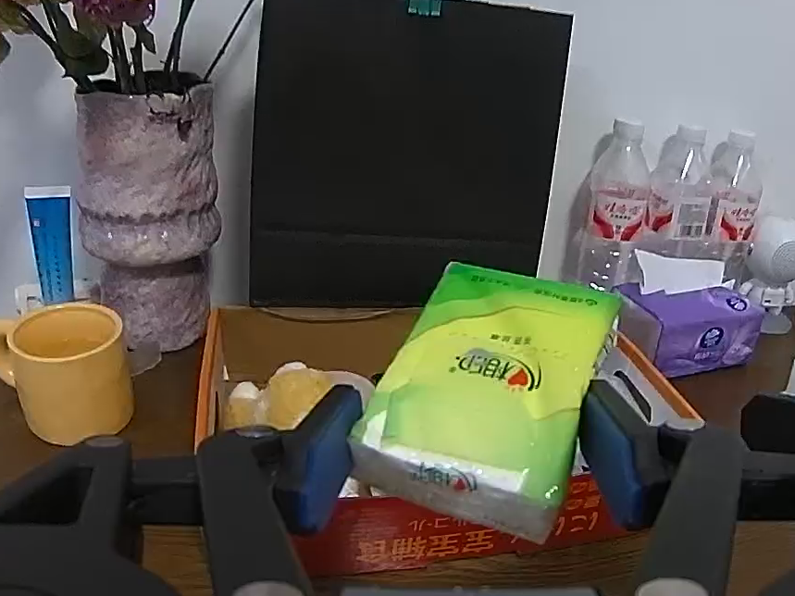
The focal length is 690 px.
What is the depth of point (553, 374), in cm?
15.0
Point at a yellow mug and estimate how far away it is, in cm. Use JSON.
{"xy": [64, 390], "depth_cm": 42.3}
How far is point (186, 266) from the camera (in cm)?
58.2
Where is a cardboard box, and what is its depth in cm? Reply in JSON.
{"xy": [373, 531], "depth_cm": 36.2}
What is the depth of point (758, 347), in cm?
72.5
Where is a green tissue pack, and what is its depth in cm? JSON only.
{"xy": [465, 431], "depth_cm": 13.9}
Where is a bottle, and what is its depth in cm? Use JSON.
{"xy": [681, 197], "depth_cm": 71.8}
